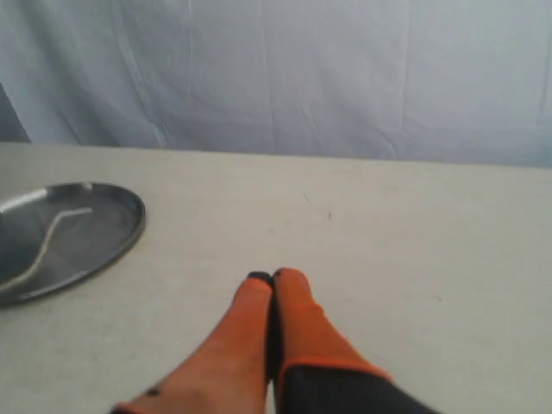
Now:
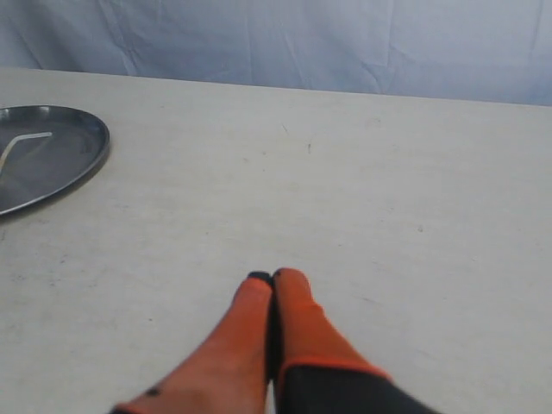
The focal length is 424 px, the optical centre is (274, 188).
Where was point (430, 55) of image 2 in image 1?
[442, 122]
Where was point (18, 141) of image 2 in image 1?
[62, 217]
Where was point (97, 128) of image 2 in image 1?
[133, 203]
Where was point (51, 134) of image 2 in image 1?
[91, 209]
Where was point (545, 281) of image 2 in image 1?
out of view
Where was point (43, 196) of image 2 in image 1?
[86, 271]
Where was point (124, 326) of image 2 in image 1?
hidden
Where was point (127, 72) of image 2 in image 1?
[159, 145]
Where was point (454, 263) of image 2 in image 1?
[476, 333]
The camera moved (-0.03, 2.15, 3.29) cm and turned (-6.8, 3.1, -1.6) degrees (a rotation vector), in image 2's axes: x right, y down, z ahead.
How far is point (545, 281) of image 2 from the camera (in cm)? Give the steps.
Match in image 1: out of view, so can't triangulate
Depth by eye ≈ 34.8 cm
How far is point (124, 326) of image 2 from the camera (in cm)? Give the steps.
Match in image 1: hidden, so can't triangulate
Depth by eye ≈ 31.9 cm
